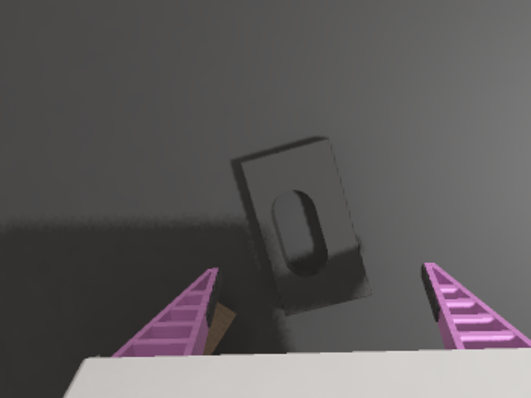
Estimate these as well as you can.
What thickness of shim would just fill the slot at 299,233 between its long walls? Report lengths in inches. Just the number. 0.7
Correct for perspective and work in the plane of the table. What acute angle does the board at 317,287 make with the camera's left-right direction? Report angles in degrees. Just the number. 74
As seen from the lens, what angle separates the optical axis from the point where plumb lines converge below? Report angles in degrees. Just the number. 12
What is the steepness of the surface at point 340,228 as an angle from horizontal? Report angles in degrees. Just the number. 0
